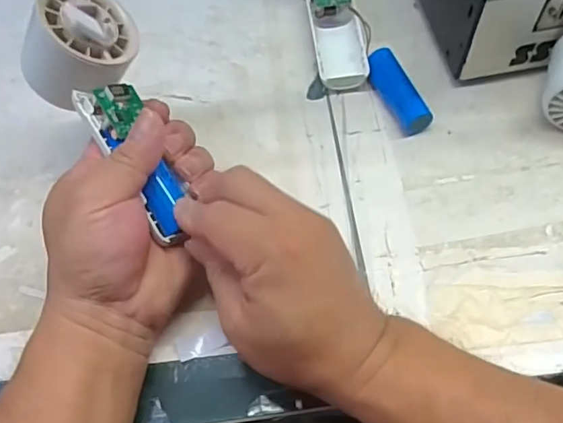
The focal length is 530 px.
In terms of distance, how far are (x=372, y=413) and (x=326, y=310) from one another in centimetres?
5.9

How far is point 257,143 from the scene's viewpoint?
40.4 centimetres

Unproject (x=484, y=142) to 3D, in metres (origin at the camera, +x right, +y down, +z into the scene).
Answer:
(0.151, -0.051, 0.396)

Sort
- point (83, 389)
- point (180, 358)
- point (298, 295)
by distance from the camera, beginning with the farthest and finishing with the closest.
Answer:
1. point (180, 358)
2. point (83, 389)
3. point (298, 295)

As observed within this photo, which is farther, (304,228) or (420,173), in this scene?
(420,173)

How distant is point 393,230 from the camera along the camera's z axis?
363 mm

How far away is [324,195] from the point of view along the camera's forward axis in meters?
0.379

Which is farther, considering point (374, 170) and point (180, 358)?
point (374, 170)

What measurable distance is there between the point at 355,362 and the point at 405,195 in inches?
6.13

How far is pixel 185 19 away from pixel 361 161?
206 mm

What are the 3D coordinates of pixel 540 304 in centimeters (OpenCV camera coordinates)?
(16.4, 5.9, 32.9)

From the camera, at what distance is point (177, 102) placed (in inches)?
16.64

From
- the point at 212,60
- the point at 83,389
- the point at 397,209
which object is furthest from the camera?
the point at 212,60

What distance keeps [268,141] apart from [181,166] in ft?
0.307

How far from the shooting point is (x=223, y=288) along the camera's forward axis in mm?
278

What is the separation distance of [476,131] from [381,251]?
12.6 cm

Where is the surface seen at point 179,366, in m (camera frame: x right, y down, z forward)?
(-0.062, 0.095, 0.322)

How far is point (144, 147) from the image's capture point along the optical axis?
29.8 cm

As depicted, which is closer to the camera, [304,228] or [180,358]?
[304,228]

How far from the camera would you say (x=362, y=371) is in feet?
0.844

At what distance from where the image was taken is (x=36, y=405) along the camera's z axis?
0.258 metres

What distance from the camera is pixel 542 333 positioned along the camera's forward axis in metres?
0.318

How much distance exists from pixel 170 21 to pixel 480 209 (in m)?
0.302
